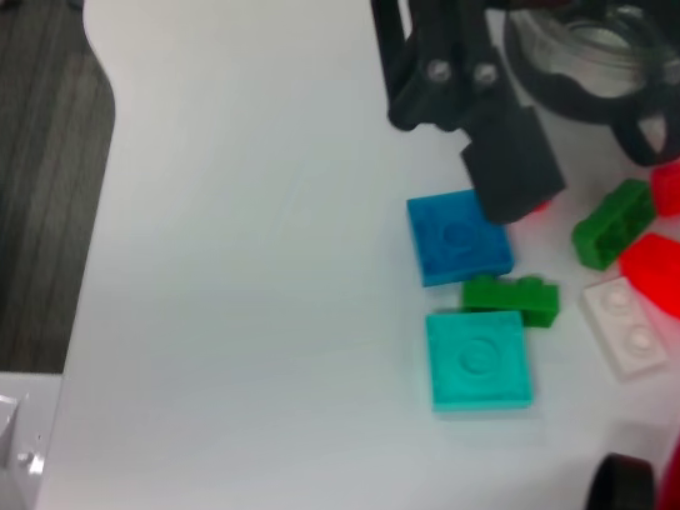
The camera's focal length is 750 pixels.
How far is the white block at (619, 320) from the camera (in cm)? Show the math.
Real size: about 3.3 cm
Edges: (602, 283), (644, 372)
Size in the image = sqrt((644 - 602)^2 + (372 - 283)^2) = 98 px
Distance from the camera = focal length * real size / size in the image = 750 * 3.3 / 98 = 25.3 cm
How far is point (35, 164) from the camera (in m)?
1.22
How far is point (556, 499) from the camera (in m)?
0.24
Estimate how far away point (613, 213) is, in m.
0.26
